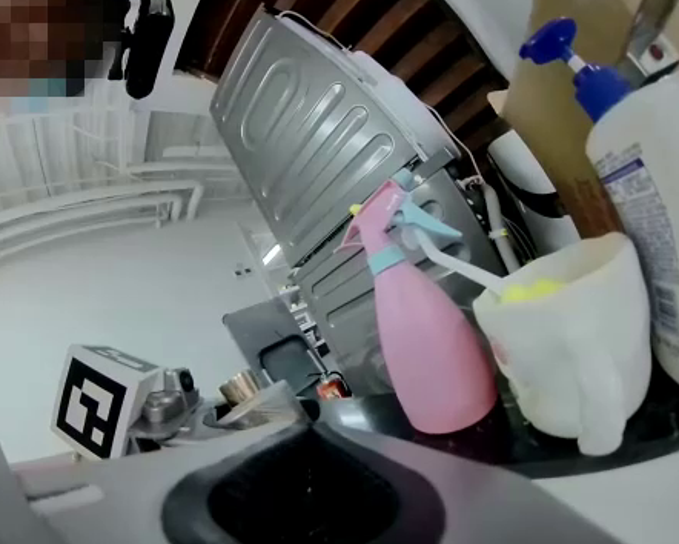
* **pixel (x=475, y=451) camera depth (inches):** 5
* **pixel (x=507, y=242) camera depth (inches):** 15
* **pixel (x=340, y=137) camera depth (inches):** 21
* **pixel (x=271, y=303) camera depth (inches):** 84
